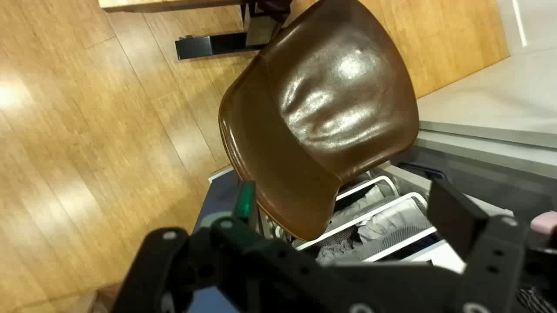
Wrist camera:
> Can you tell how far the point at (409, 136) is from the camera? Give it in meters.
1.02 m
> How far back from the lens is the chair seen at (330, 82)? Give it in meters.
0.95 m
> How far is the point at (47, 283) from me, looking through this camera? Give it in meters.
1.41 m
